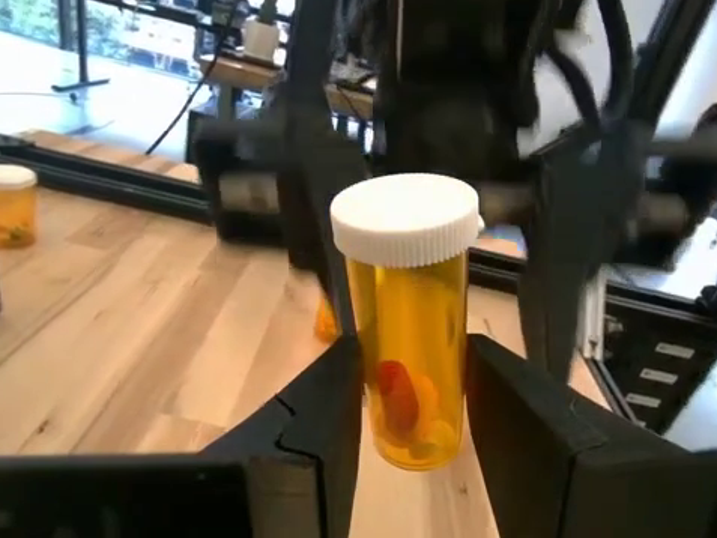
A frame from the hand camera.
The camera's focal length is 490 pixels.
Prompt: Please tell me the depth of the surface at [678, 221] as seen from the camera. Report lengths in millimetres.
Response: 163mm

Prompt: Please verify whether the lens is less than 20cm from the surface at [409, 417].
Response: yes

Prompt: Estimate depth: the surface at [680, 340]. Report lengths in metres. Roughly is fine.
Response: 0.60m

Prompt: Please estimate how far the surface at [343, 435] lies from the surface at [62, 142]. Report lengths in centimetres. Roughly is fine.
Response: 76cm

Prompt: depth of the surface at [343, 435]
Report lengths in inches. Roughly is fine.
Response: 3in

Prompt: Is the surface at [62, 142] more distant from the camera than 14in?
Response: yes

